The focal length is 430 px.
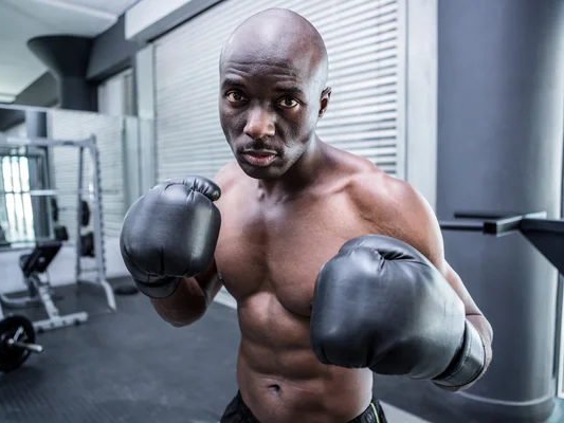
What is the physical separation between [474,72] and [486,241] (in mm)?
827

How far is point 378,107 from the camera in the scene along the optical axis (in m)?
2.73

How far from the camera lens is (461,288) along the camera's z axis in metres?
0.92

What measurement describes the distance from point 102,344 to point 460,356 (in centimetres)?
315

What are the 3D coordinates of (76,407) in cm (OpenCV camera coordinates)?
(-112, 107, 233)

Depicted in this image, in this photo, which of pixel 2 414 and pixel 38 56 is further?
pixel 38 56

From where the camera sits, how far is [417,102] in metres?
2.44

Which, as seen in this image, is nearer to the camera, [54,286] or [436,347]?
[436,347]

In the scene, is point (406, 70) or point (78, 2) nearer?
point (406, 70)

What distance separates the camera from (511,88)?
6.65 ft

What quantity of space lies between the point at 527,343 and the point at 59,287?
189 inches

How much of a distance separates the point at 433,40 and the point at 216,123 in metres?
2.36

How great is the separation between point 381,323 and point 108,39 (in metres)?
5.97

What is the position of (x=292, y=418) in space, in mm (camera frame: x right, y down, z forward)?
(22, 442, 925)

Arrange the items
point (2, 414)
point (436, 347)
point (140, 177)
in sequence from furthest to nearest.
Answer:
point (140, 177)
point (2, 414)
point (436, 347)

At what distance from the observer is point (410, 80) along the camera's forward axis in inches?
97.3

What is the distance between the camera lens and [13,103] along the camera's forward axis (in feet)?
19.0

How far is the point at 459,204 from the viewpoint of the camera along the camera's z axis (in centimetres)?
222

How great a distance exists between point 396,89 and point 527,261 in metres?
1.19

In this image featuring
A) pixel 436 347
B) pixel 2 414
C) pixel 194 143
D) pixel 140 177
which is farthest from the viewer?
pixel 140 177

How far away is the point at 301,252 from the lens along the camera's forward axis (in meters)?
0.89

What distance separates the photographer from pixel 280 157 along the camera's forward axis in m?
0.78

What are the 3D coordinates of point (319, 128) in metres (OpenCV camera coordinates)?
(0.27, -0.61, 3.16)
